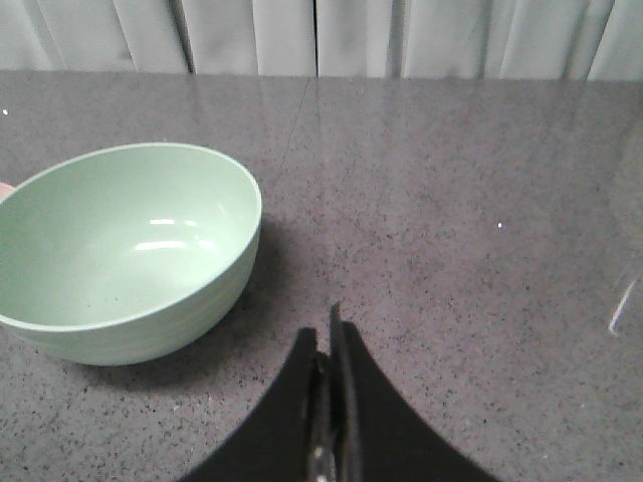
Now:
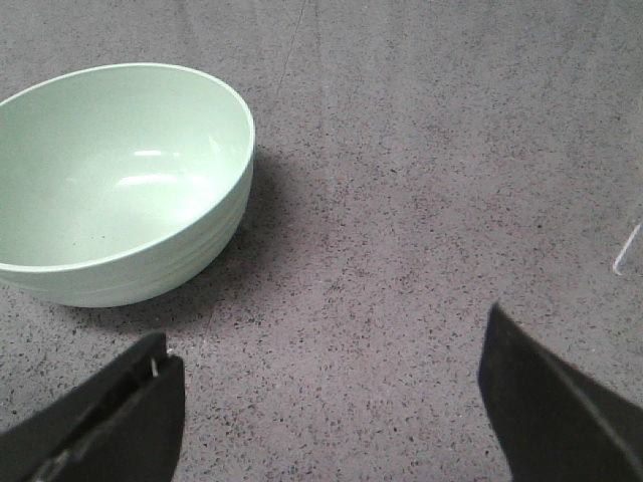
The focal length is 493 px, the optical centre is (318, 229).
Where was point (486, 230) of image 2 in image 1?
[478, 291]
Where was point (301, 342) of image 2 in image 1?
hidden
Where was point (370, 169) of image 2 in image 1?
[367, 234]
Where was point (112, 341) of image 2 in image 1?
[121, 399]
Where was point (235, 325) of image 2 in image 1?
[239, 383]
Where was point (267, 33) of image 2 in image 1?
[272, 113]
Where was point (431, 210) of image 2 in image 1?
[425, 273]
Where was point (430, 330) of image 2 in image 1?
[426, 387]
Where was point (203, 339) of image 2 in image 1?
[208, 397]
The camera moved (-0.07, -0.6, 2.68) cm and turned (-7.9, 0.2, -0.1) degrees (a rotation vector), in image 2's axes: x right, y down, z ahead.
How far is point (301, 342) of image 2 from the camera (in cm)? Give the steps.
Same point in image 1: hidden, so can't triangulate
Estimated depth ≈ 32.4 cm
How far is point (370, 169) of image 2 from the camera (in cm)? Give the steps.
Same point in image 1: (367, 234)
Lens distortion: small
Without the rotation = (367, 234) rotated by (7.9, -0.2, 0.1) degrees = (366, 166)
Shift in x = 366 - 370 = -4 px, too small to triangulate
Estimated depth ≈ 43.4 cm
